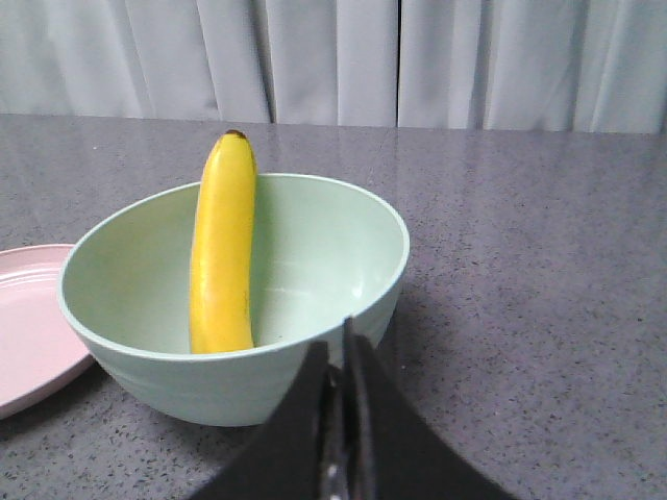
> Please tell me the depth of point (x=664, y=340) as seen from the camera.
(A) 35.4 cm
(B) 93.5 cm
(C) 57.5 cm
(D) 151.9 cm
A
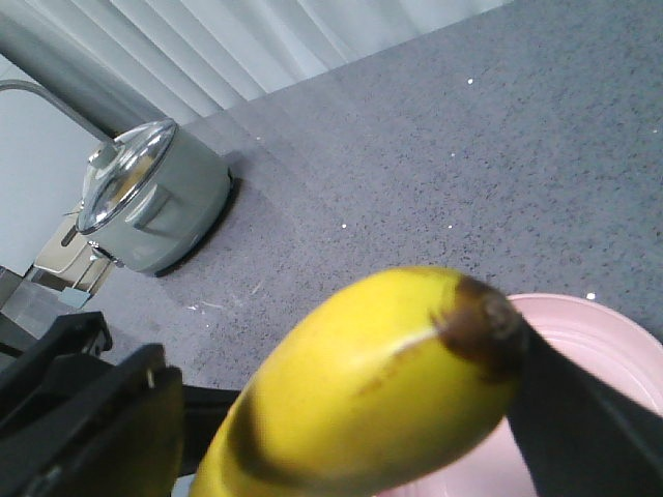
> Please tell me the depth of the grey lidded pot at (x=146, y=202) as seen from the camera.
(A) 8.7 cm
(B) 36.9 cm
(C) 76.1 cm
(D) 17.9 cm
C
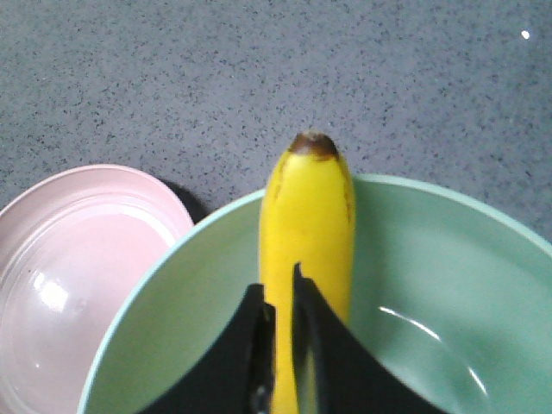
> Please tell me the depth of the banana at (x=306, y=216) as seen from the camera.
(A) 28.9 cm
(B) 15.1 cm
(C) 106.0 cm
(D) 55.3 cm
B
